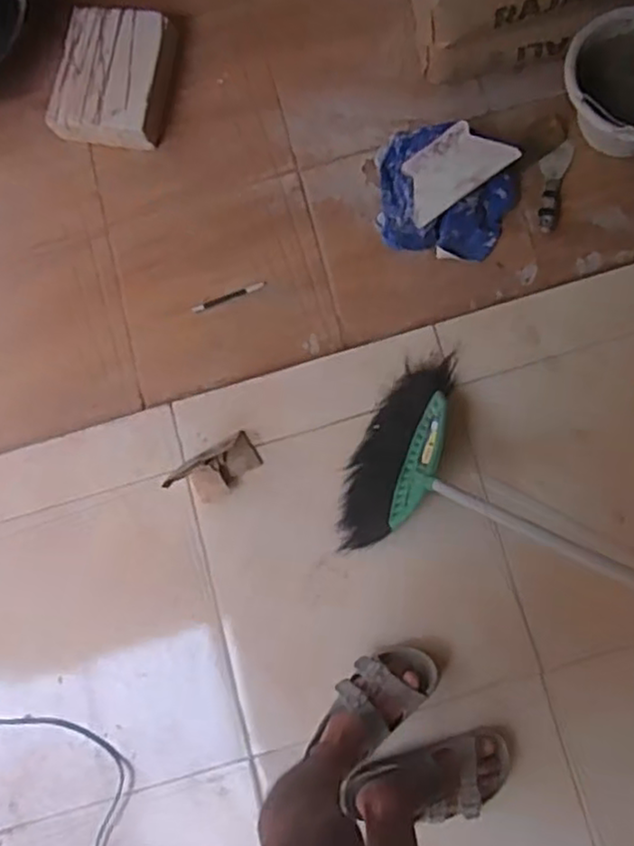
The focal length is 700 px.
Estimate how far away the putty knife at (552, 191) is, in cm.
135.1
